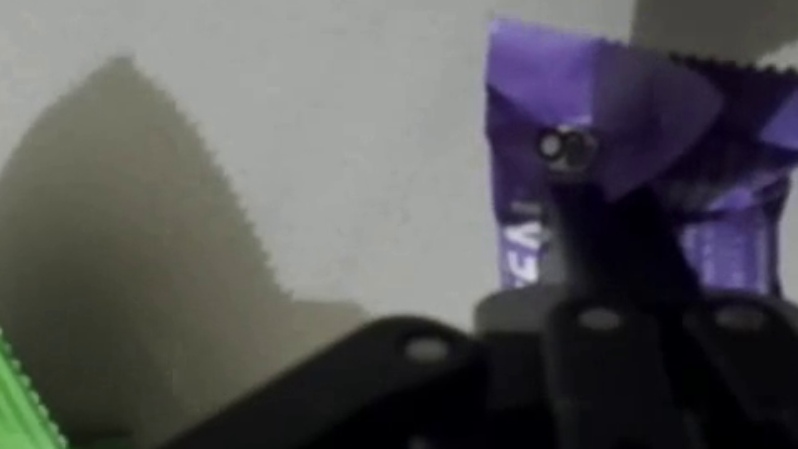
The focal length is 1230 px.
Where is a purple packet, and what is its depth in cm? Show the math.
Location: (624, 118)
Endpoints: (491, 150), (785, 199)
Size in the image = √((785 - 491)² + (199 - 150)²) = 298 px
True size ≈ 4.2 cm
Depth = focal length × true size / size in the image = 1230 × 4.2 / 298 = 17.3 cm
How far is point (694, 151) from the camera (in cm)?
16.7
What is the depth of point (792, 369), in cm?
11.9
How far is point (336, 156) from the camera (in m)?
0.209
